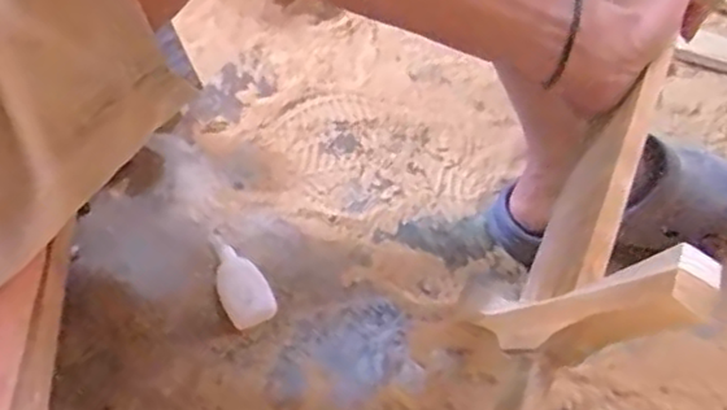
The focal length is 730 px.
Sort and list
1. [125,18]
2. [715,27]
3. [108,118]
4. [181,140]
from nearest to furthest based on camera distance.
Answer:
[125,18] < [108,118] < [181,140] < [715,27]

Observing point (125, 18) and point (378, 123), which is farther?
point (378, 123)

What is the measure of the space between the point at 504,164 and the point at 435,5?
0.39m

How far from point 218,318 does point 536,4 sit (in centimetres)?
40.5

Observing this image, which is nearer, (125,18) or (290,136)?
(125,18)

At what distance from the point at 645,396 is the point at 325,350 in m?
0.28

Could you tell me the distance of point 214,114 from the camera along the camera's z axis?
0.80 m

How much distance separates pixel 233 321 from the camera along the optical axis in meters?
0.65

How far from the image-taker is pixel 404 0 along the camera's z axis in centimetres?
38.6

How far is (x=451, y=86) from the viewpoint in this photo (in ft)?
2.81

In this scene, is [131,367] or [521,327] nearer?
[521,327]

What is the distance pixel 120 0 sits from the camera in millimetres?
404

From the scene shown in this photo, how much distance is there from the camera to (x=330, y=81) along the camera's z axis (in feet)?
2.73

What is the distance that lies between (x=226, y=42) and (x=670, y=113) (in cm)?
51.9

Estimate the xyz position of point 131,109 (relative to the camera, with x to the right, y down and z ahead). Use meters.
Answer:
(-0.147, -0.061, 0.466)

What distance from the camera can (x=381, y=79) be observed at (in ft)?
2.77

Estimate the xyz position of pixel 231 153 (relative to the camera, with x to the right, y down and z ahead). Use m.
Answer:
(-0.139, -0.054, 0.777)

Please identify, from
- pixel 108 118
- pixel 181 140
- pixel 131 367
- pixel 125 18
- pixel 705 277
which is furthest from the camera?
pixel 181 140

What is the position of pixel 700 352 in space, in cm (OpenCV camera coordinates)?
(29.5, 12.9, 64.3)

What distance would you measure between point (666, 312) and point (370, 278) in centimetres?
39.3

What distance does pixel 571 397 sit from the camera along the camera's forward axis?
2.093ft

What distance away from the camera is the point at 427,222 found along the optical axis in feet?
2.40

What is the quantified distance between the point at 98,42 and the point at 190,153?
37.1 cm
